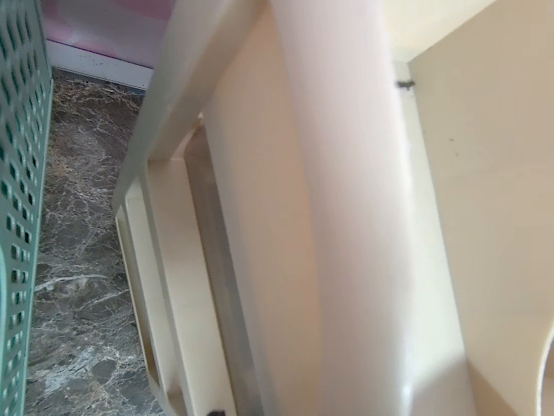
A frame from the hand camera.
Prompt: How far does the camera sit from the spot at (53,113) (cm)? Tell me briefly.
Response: 28.2 cm from the camera.

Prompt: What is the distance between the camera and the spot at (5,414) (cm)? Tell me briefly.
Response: Close to 19.1 cm.

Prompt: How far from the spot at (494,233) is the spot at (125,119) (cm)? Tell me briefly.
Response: Straight line: 29.2 cm.

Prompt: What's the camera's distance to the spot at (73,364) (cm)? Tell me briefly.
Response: I'd estimate 25.8 cm.

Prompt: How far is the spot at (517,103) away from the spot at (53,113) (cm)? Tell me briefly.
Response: 30.8 cm or so.

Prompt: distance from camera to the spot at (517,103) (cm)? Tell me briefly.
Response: Close to 10.8 cm.

